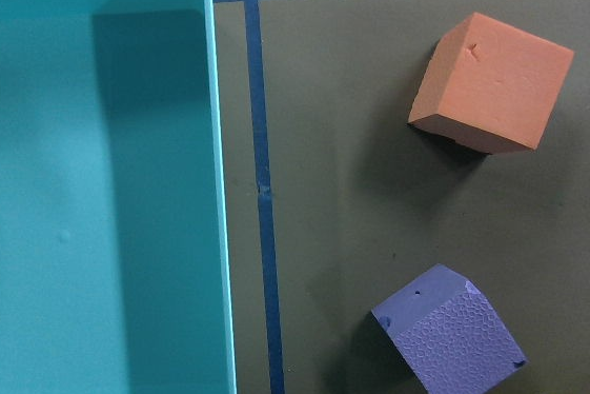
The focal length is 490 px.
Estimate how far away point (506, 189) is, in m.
0.342
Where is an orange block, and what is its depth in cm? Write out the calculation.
Pixel: (492, 80)
Edge pixels: (429, 62), (550, 111)
Apparent size = sqrt((550 - 429)^2 + (111 - 62)^2) = 131 px
Actual size ≈ 8.0 cm
Depth = focal length * actual size / apparent size = 490 * 8.0 / 131 = 29.9 cm
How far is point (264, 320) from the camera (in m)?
0.352
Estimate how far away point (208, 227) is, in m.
0.346
